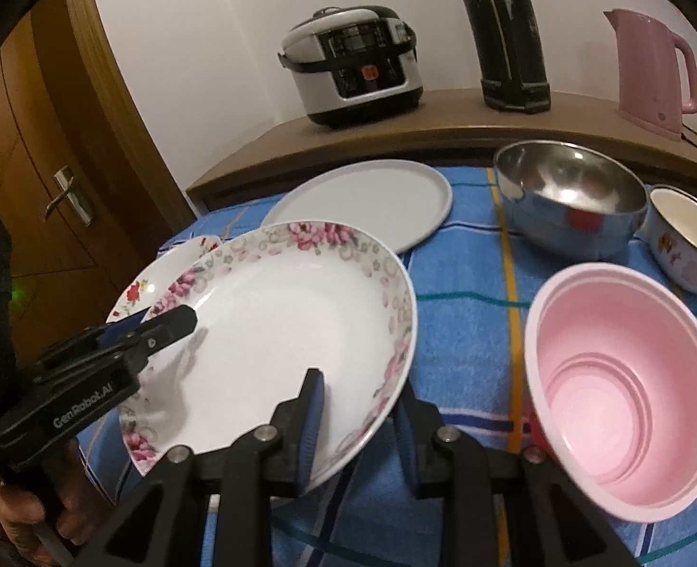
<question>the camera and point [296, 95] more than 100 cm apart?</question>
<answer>No</answer>
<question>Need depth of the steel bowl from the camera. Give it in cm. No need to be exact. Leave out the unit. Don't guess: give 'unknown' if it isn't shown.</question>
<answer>19</answer>
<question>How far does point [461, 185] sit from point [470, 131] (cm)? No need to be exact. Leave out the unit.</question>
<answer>9</answer>
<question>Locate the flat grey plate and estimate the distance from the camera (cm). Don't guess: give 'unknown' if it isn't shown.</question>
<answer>[366, 202], 30 cm</answer>
